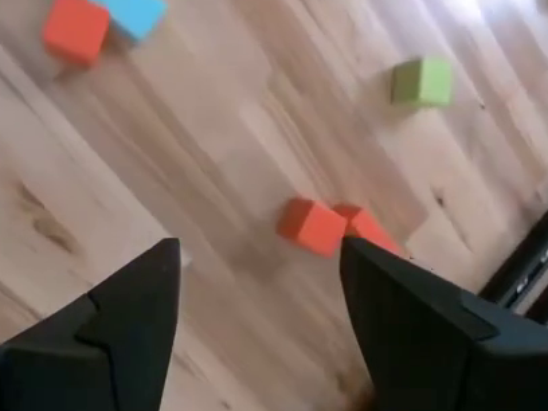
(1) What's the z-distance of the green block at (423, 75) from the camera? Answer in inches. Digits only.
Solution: 12.2
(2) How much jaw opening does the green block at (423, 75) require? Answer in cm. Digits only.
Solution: 4.0
